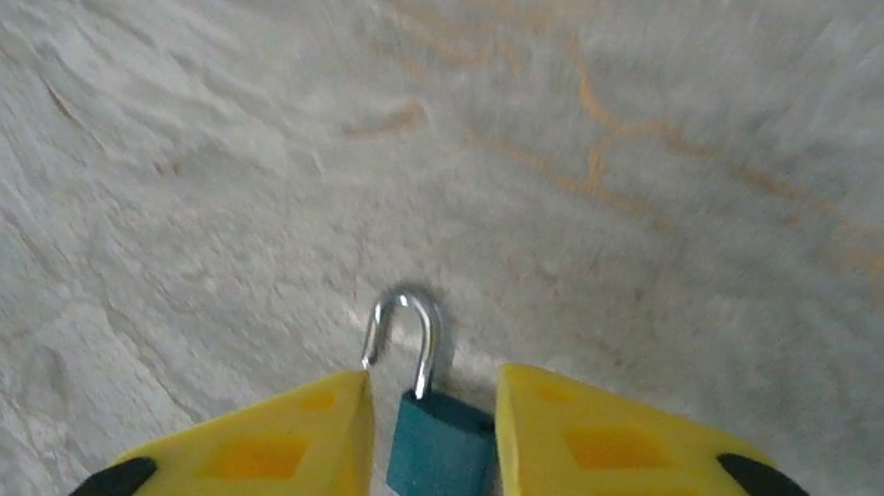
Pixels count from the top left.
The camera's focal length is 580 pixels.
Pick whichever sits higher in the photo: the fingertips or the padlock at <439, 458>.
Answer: The fingertips.
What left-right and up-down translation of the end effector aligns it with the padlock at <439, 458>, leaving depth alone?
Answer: 0.1 centimetres right, 4.1 centimetres down.
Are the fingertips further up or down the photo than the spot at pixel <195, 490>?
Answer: Up.
